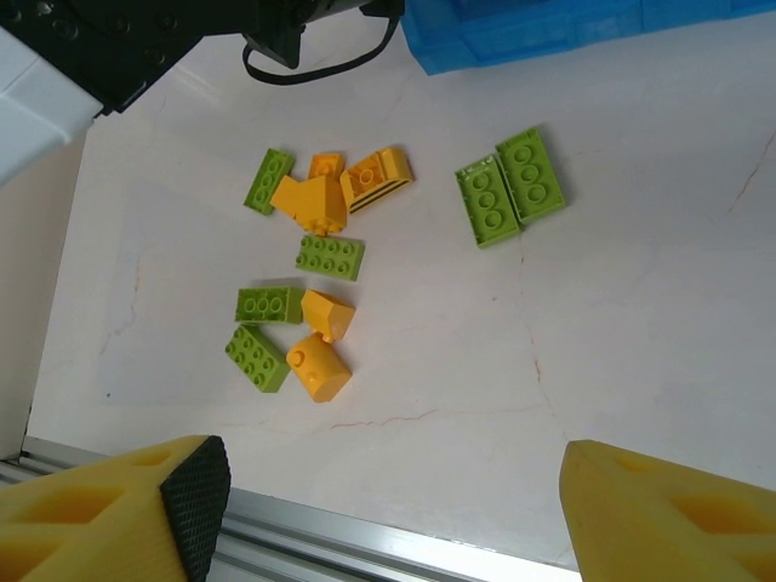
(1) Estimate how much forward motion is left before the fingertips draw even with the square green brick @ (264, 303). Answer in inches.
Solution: 12.1
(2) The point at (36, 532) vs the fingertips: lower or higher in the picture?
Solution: lower
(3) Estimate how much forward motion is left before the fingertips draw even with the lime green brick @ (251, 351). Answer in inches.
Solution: 11.2
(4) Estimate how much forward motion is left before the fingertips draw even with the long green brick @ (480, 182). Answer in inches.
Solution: 11.1
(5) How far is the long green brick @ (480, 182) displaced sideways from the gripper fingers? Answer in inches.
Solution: 2.6 to the right
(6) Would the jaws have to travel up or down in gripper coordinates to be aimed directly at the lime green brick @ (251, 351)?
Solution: down
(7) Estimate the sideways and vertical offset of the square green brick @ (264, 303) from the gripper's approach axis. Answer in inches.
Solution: 4.5 to the left / 5.2 down
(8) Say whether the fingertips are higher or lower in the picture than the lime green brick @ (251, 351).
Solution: lower
